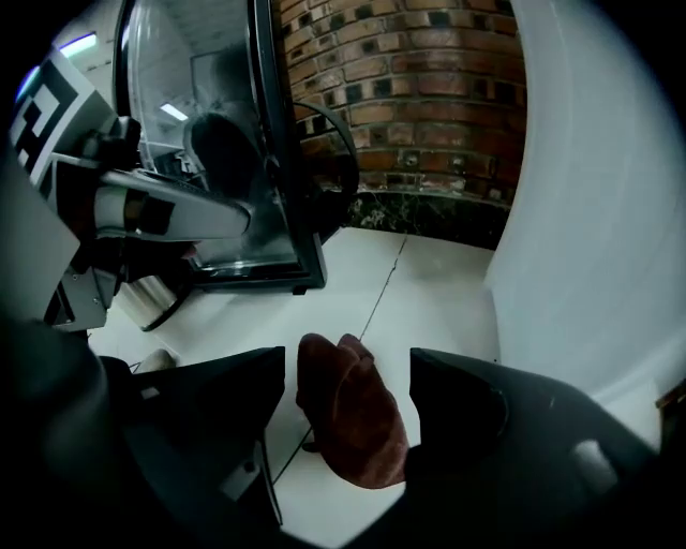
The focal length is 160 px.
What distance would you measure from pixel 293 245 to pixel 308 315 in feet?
0.40

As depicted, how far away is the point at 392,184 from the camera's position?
1.285 feet

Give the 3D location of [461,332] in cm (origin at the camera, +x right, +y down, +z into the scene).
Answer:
(17.2, 9.2, 20.0)

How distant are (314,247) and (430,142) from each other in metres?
0.35

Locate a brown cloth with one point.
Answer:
(347, 414)

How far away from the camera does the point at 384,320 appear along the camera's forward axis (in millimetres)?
243

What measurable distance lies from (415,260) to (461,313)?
15.8 cm

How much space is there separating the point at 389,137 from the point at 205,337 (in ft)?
1.98

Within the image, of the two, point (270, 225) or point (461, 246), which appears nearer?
point (270, 225)

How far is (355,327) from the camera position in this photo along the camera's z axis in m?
0.24

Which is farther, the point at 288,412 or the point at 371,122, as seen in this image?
the point at 371,122

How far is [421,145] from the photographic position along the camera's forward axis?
30.0 cm

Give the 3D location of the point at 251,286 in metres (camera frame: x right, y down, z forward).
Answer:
(-0.192, 0.033, 0.305)

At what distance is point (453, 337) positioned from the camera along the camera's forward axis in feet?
0.65

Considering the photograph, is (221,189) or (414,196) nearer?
(221,189)

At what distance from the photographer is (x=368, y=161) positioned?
0.38 meters

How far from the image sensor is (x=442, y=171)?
31.4 cm

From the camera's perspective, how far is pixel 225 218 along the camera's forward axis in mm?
92
